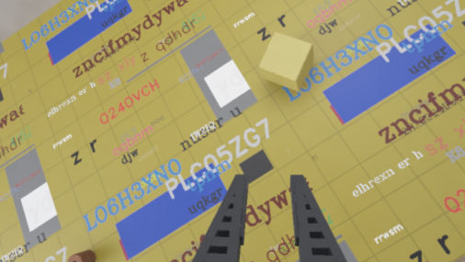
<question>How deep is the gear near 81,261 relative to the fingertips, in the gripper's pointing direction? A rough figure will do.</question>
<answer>0.09 m</answer>
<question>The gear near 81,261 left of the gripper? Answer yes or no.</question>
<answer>yes</answer>
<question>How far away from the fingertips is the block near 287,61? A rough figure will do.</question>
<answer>0.19 m</answer>
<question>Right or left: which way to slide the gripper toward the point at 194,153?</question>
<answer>left</answer>
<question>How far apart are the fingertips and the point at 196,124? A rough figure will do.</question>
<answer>0.24 m</answer>
